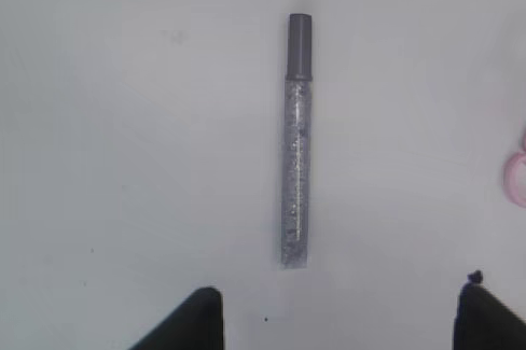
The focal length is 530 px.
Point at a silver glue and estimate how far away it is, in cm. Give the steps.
Location: (298, 138)
Edges: (293, 267), (300, 13)
Apparent span = √((300 - 293)² + (267 - 13)²) = 254 px
Actual span ≈ 12.7 cm
Distance from the camera = focal length × actual span / apparent span = 530 × 12.7 / 254 = 26.5 cm
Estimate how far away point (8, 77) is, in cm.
25.4
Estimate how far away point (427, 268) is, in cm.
29.3
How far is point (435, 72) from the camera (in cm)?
28.3
